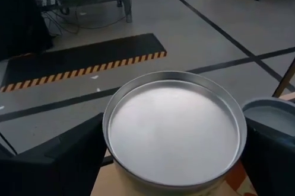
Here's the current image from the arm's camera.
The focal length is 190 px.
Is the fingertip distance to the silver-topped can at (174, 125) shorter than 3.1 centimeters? yes
